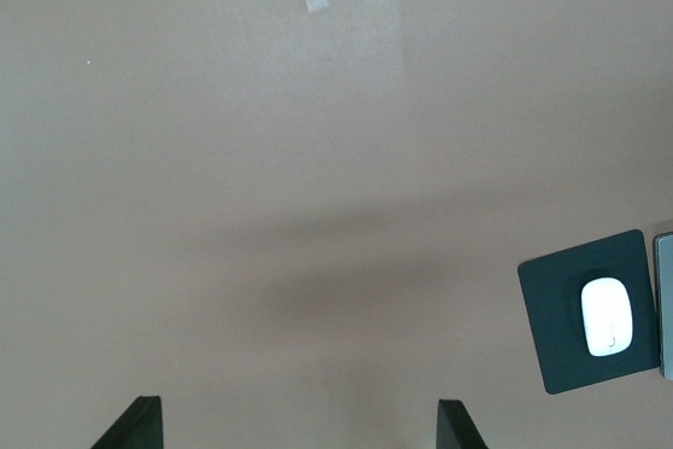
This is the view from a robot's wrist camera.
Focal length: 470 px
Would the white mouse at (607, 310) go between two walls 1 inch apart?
Nope
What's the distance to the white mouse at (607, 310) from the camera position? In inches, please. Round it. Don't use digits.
Twenty-three inches
